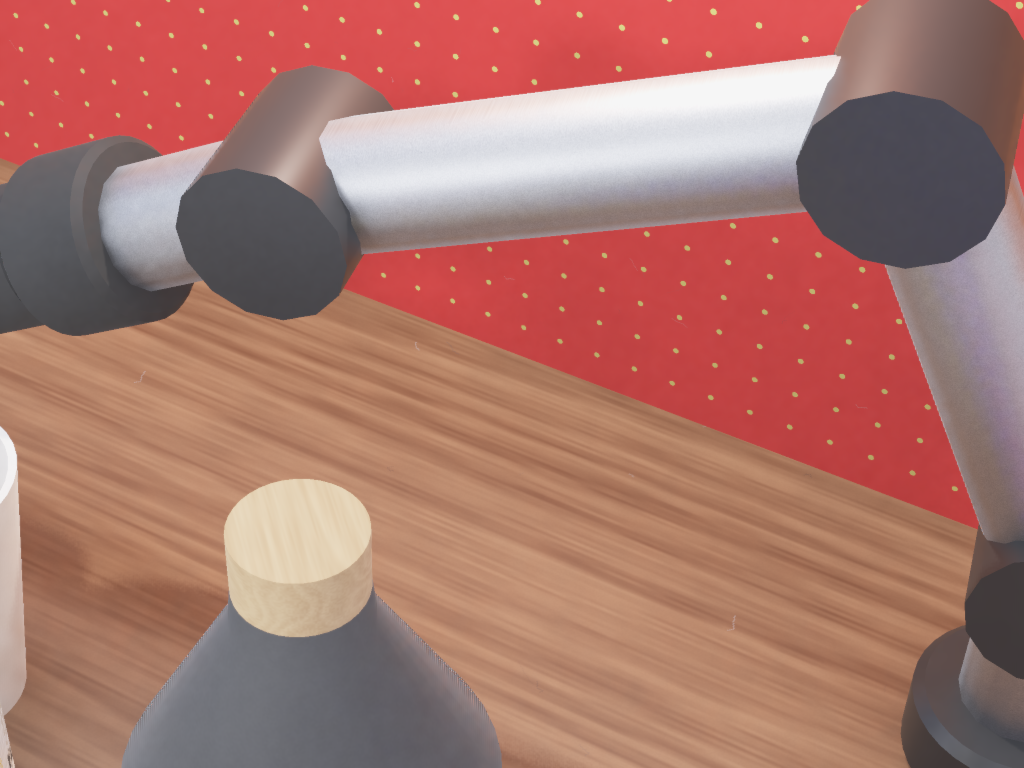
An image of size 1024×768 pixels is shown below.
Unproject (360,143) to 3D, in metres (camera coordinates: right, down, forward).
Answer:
(-0.050, -0.079, 0.639)

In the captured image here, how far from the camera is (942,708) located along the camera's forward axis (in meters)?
0.724

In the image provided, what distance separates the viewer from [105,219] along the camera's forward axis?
68.6cm

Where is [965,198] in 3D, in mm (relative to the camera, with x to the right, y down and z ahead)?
(131, -54, 563)

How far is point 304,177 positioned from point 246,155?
21mm

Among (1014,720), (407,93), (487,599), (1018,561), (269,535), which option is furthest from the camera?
(407,93)

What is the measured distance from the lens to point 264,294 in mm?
661

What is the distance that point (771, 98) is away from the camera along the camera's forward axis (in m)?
0.586

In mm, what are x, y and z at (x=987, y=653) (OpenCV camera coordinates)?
(165, 93, 676)

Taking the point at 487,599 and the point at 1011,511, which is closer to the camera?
the point at 1011,511

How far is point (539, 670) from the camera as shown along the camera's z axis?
778mm

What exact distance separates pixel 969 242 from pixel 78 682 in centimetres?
39.4

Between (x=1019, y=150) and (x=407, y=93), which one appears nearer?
(x=1019, y=150)

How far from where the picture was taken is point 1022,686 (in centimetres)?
69.5

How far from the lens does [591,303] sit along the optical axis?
0.880 m

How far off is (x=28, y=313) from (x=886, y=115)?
13.10 inches

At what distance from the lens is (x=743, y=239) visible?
81.6cm

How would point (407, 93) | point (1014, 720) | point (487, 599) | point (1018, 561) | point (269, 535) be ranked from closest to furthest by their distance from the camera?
point (269, 535), point (1018, 561), point (1014, 720), point (487, 599), point (407, 93)

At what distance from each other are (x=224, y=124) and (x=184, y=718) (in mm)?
549

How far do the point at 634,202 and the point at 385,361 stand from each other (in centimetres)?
32.6

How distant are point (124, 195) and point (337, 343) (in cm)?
25.2

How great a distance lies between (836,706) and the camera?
2.520ft
